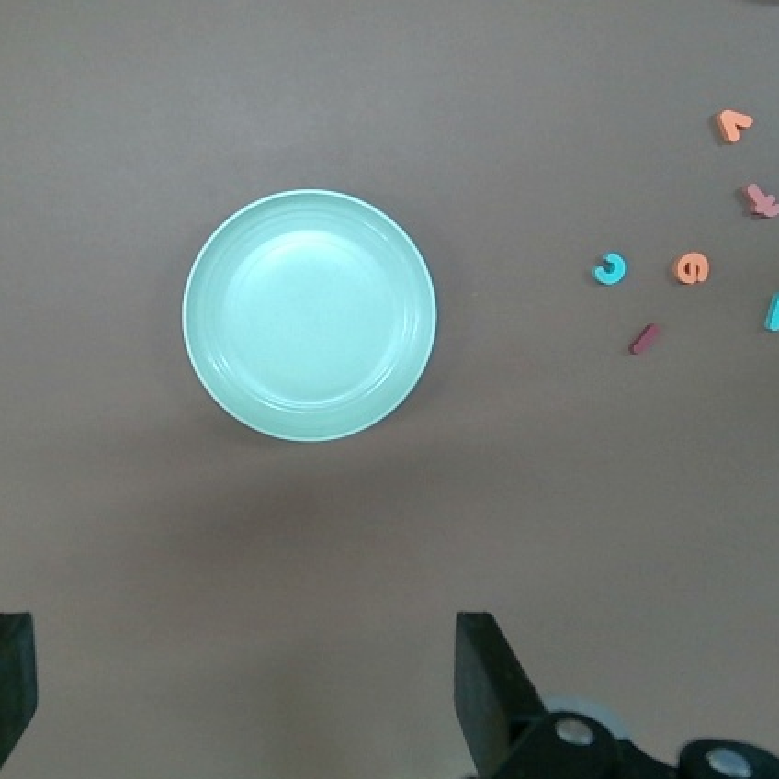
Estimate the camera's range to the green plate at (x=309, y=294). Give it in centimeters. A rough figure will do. 57cm
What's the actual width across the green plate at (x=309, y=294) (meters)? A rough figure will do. 0.19m
